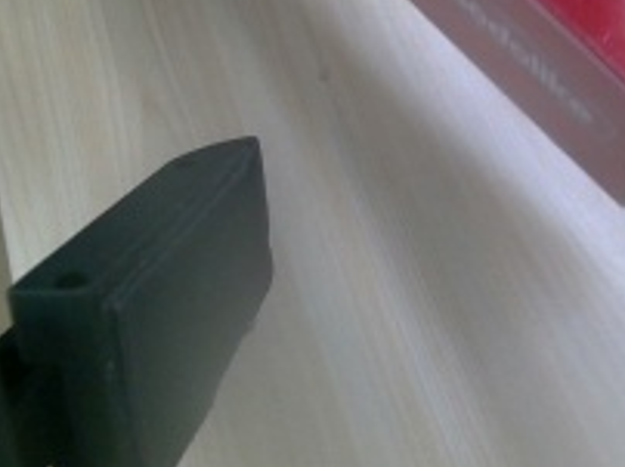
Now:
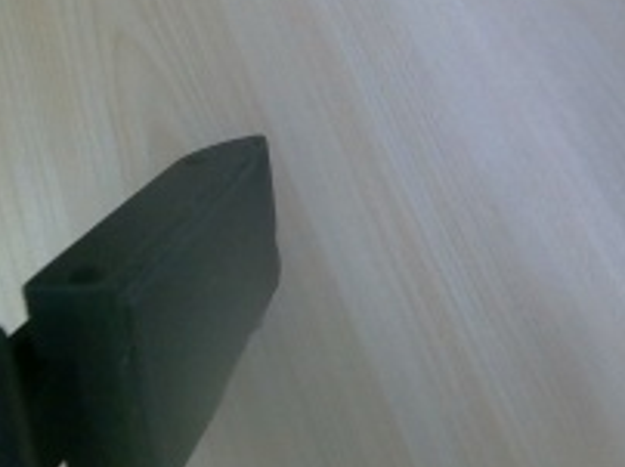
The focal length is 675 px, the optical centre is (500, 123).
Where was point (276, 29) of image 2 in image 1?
[298, 176]
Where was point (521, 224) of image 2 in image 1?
[495, 352]
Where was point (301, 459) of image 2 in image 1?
out of view
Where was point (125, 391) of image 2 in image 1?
on the gripper
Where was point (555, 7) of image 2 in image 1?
[530, 162]
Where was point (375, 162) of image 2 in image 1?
[376, 295]
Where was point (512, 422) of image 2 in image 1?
out of view
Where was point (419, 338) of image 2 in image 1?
[406, 451]
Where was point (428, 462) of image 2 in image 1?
out of view
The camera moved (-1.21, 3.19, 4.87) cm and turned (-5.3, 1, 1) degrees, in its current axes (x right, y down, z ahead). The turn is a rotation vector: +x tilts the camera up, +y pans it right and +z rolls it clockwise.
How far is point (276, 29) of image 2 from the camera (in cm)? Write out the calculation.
Same point in image 1: (298, 176)
Lens distortion: small
With the camera's turn undone = (298, 176) rotated by (5.3, -1, -1) degrees = (286, 117)
Shift in y = 117 - 29 = 88 px
Pixels from centre = 117 - 123 = -6 px
Depth = (focal length * move down - pixels from centre * move ahead) / shift = (675 * 3.19 - (-6) * 4.87) / 88 = (2153.25 - (-29.22)) / 88 = 2182.47 / 88 = 24.8 cm
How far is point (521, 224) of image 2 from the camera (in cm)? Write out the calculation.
Same point in image 1: (495, 352)
Lens distortion: small
With the camera's turn undone = (495, 352) rotated by (5.3, -1, -1) degrees = (487, 285)
Shift in y = 285 - 224 = 61 px
Pixels from centre = 285 - 123 = 162 px
Depth = (focal length * move down - pixels from centre * move ahead) / shift = (675 * 3.19 - 162 * 4.87) / 61 = (2153.25 - 788.94) / 61 = 1364.31 / 61 = 22.4 cm
